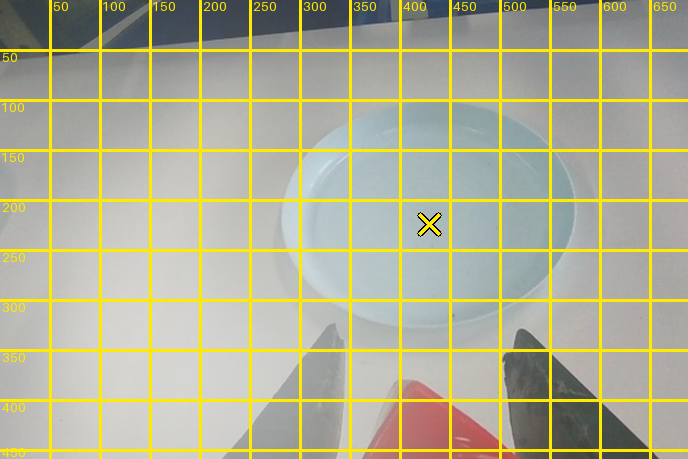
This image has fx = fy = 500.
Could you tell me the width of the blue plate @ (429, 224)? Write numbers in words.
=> Seven inches.
